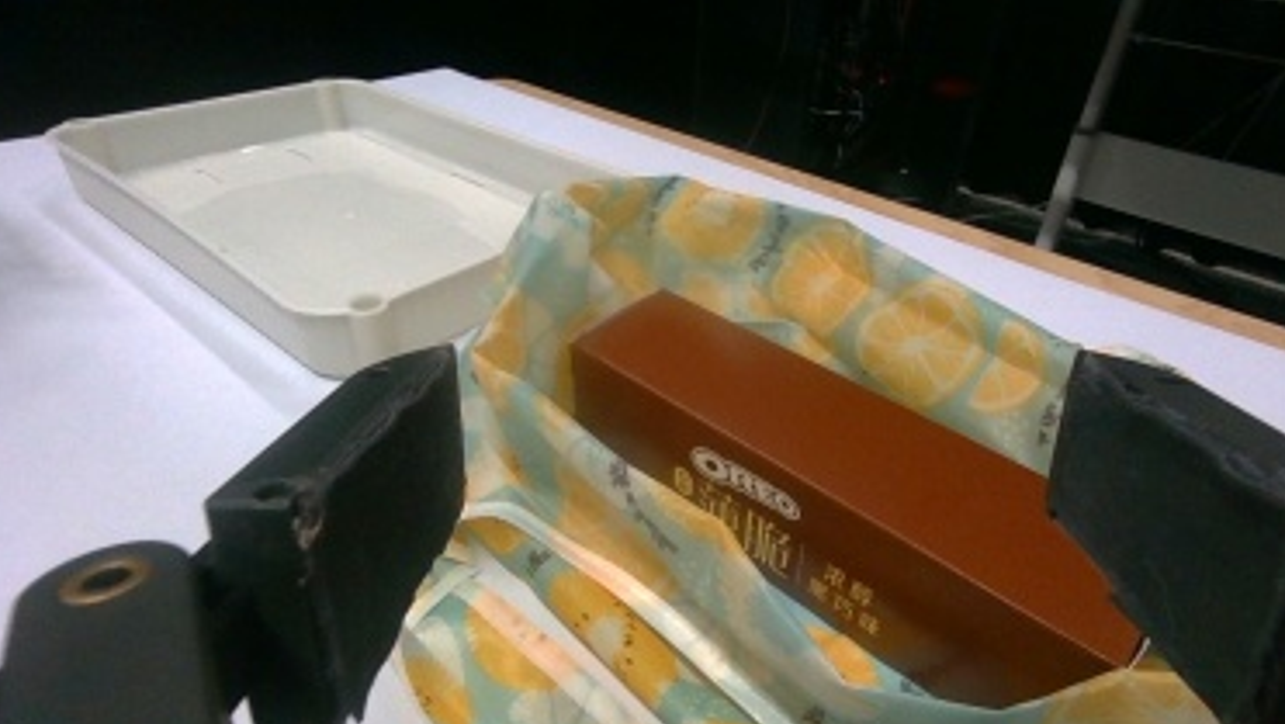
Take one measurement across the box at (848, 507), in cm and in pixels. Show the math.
True size ≈ 6.7 cm
Endpoints: (794, 590), (913, 412)
Size in pixels = √((913 − 794)² + (590 − 412)²) = 214 px
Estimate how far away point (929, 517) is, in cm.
20.3
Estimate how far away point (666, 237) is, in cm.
33.9
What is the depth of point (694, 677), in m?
0.199
